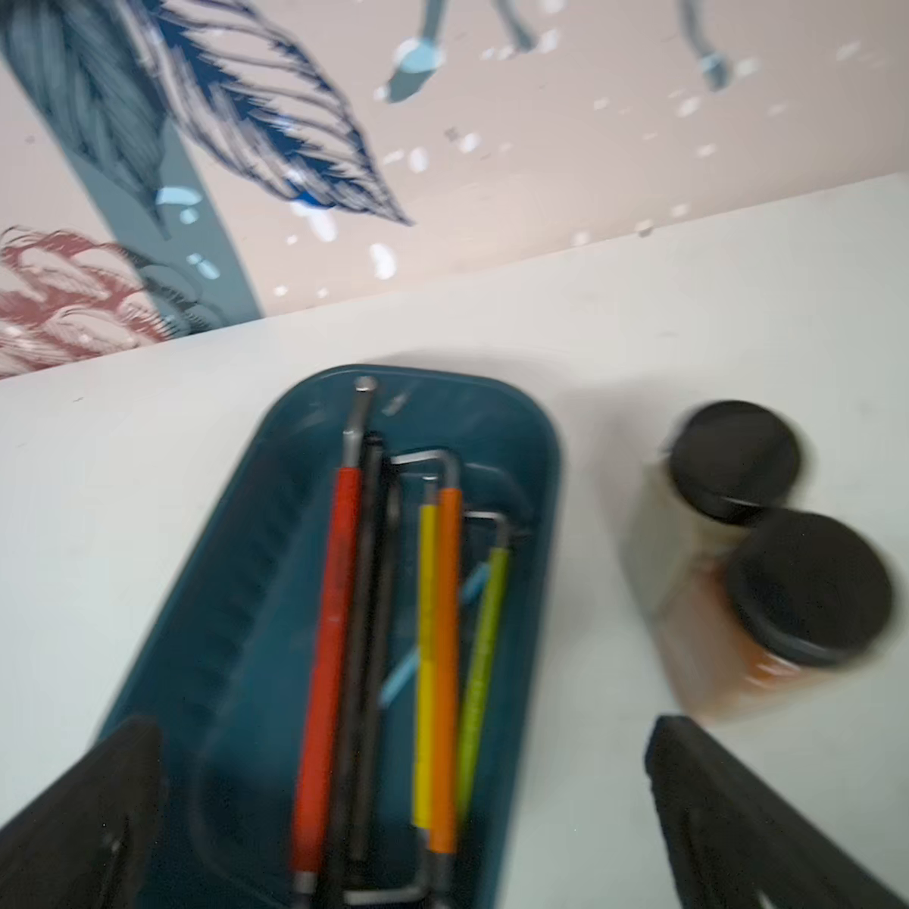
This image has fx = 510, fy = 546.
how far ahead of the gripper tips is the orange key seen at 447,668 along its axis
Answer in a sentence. That'd be 11 centimeters.
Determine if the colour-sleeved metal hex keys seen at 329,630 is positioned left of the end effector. Yes.
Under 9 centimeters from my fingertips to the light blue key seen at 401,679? No.
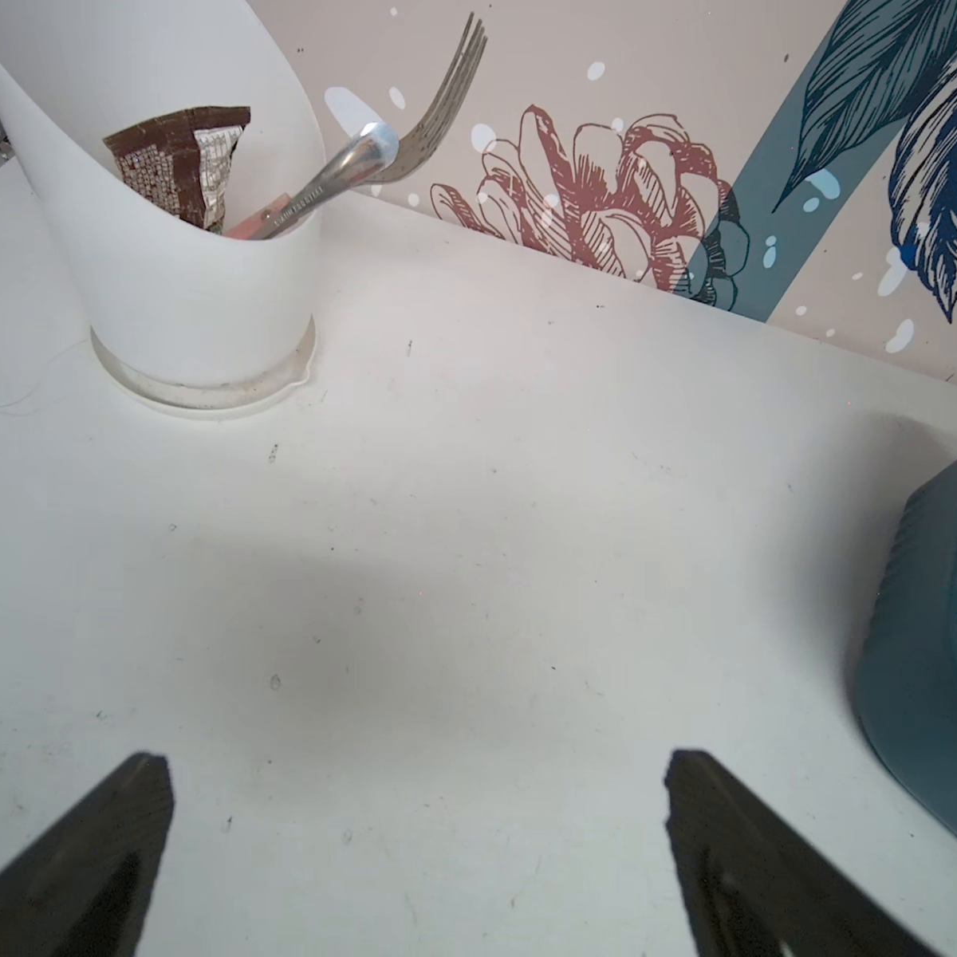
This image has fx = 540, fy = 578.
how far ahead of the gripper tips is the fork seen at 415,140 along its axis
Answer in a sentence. That'd be 20 centimeters.
